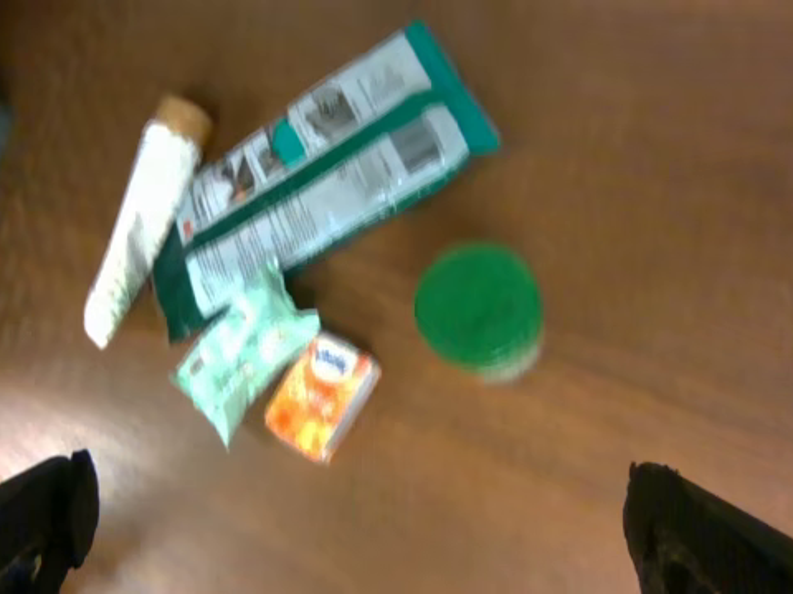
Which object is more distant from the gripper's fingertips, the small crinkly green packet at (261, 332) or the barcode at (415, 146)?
The barcode
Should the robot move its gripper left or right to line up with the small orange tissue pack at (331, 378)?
Left
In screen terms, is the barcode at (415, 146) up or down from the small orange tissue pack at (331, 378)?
Up
